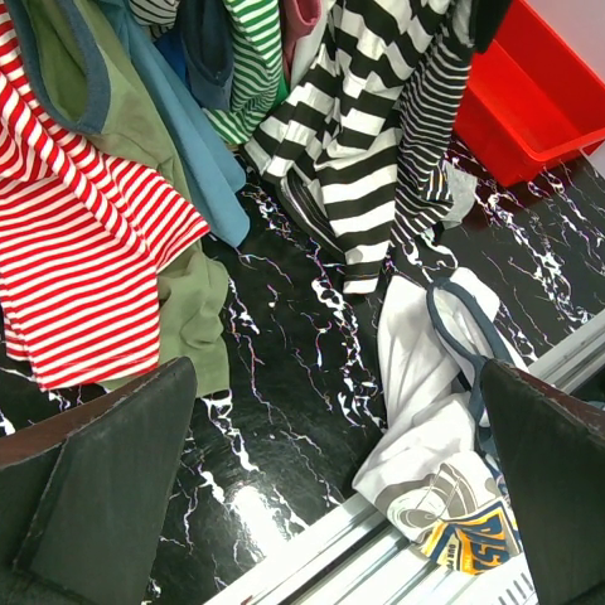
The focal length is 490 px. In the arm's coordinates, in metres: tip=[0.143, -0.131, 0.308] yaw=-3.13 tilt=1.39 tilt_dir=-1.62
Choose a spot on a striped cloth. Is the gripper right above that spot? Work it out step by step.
Striped cloth: at (82, 223)
Where the gripper would land: (224, 503)
Offset right in the image ≈ -0.144 m
Offset up in the image ≈ 0.187 m
Image right, in the arm's axes = (cos(yaw), sin(yaw)) = (cos(-3.13), sin(-3.13)) = (-1.000, -0.012)
Image up, in the arm's axes = (-sin(yaw), cos(yaw)) = (0.012, -1.000)
Move = offset right × image right + offset up × image up = -0.144 × (-1.000, -0.012) + 0.187 × (0.012, -1.000) = (0.146, -0.185) m
Goal = tip + move = (0.143, -0.131) + (0.146, -0.185) = (0.289, -0.316) m
Length of the move = √(0.146² + (-0.185)²) = 0.236 m
Lined up (within 0.02 m)? 0.236 ≥ 0.02, so no
